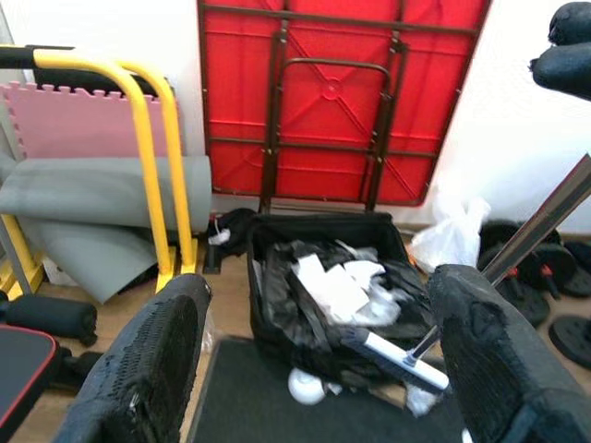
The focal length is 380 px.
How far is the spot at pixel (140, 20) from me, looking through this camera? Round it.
107 centimeters.
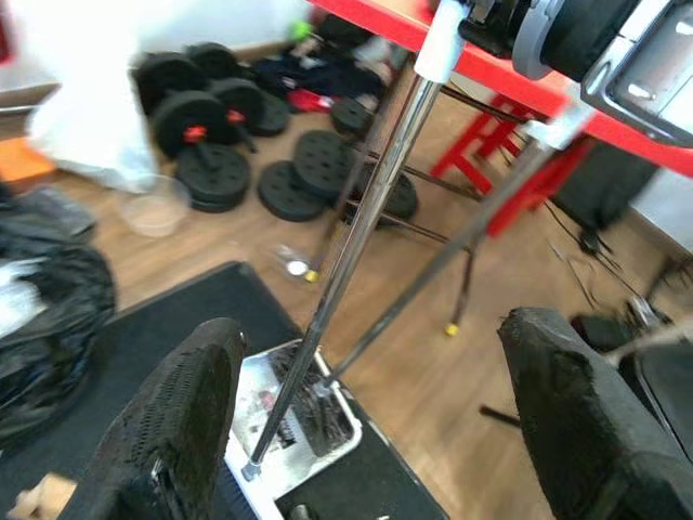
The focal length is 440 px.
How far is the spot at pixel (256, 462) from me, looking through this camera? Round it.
68 centimeters.
